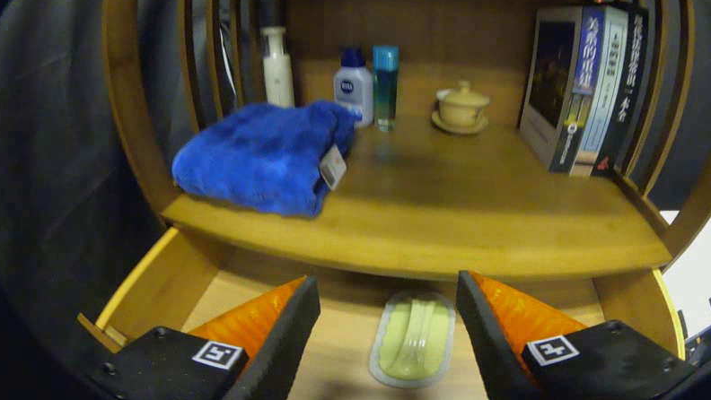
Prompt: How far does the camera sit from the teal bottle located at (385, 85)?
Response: 390 millimetres.

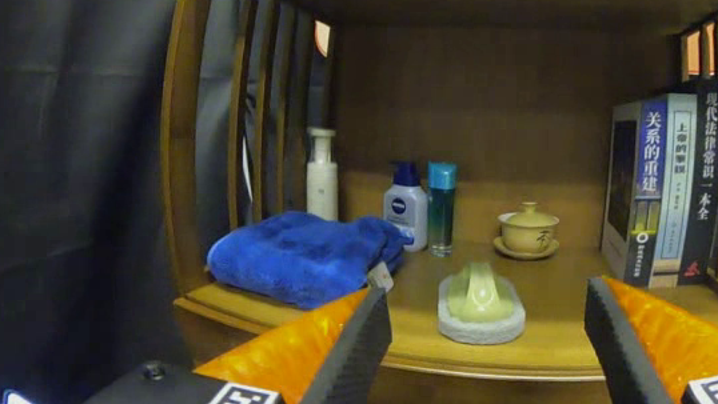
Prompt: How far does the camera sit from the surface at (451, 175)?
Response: 561 millimetres.

